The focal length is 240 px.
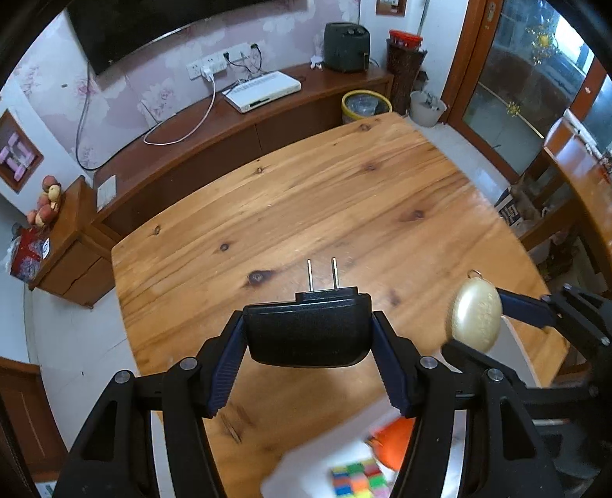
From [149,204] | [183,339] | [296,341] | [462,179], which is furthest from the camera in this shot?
[149,204]

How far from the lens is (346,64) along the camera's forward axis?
3.297 ft

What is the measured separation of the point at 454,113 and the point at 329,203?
1.655 meters

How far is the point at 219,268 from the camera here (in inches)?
12.53

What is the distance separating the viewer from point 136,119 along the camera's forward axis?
2.828 ft

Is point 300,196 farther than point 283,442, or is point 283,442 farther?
point 300,196

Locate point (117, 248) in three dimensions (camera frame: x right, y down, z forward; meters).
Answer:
(-0.342, -0.003, 0.338)

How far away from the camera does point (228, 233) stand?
341 millimetres

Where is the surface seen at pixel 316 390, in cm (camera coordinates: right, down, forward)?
(1.3, 16.7, 25.0)

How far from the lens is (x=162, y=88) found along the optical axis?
0.826 meters

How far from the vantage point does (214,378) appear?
0.067 metres

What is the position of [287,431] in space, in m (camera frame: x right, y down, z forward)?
(-0.023, 0.219, 0.228)

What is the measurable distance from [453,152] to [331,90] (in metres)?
0.906

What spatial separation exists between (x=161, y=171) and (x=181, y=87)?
49.5 cm

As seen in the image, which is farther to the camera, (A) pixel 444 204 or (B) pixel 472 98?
(B) pixel 472 98

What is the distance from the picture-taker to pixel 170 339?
0.277 m

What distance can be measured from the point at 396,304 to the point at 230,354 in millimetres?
253

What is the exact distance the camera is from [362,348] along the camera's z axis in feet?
0.331

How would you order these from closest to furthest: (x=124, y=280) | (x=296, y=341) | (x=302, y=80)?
(x=296, y=341) < (x=124, y=280) < (x=302, y=80)

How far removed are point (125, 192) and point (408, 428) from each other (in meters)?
1.142

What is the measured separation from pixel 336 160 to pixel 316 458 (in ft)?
1.461

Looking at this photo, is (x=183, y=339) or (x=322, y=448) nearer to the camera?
(x=322, y=448)

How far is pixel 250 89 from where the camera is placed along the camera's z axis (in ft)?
3.090
